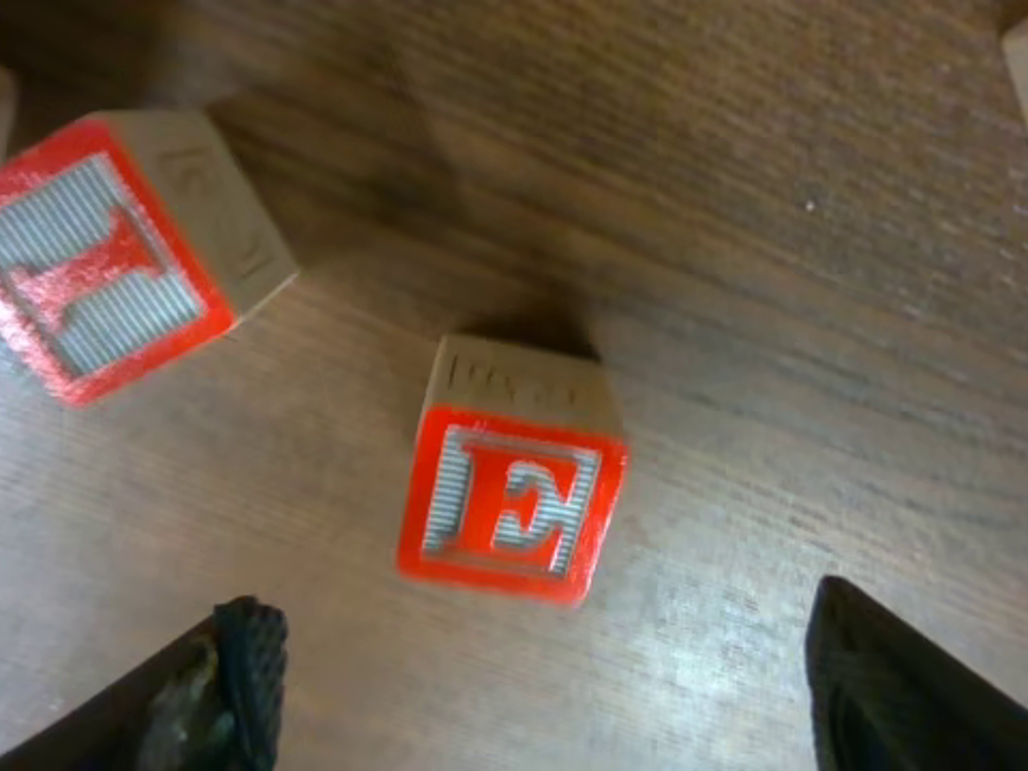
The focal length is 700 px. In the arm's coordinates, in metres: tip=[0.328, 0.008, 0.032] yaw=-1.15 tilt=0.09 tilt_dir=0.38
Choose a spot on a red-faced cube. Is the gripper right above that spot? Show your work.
Red-faced cube: at (517, 474)
Spot straight below the gripper: (515, 563)
Error right in the image: about 0.001 m
Error up in the image: about 0.016 m
Image right, in the arm's axes = (cos(yaw), sin(yaw)) = (cos(-1.15), sin(-1.15)) = (0.408, -0.913)
Image up, in the arm's axes = (-sin(yaw), cos(yaw)) = (0.913, 0.408)
Move = error right * image right + error up * image up = 0.001 * (0.408, -0.913) + 0.016 * (0.913, 0.408) = (0.015, 0.006) m
New position = tip + move = (0.328, 0.008) + (0.015, 0.006) = (0.343, 0.014) m
Length of the move = sqrt(0.015^2 + 0.006^2) = 0.016 m
Lined up (within 0.02 m)? 0.016 < 0.02, so yes
